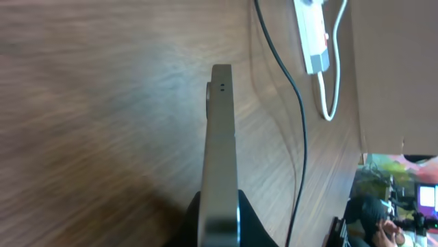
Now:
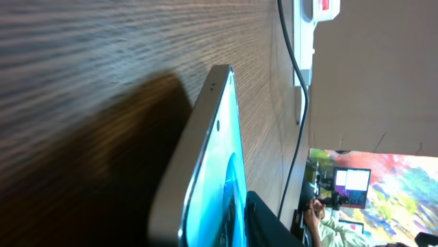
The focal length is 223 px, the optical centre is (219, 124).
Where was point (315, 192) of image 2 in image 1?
[390, 212]
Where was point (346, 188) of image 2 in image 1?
[436, 210]
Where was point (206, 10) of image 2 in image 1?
out of view
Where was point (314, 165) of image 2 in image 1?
[386, 179]
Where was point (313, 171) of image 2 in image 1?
[385, 187]
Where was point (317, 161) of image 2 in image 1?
[390, 175]
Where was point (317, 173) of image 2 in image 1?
[392, 189]
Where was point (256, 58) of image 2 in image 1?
[217, 35]
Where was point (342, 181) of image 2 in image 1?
[429, 201]
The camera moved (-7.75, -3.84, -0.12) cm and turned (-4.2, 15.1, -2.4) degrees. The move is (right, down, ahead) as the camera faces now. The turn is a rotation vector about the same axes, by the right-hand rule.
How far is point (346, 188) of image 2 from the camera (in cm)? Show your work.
Match in image 1: (436, 210)
Lens distortion: small
Corrected for the turn = (436, 210) rotated by (4.2, -15.1, 2.4) degrees = (337, 185)
Parallax in x = 337 − 346 = -9 px, too small to triangulate
Estimated depth ≈ 213.4 cm
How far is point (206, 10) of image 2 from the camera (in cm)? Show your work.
Match in image 1: out of view, so can't triangulate
Estimated depth ≈ 10.5 cm
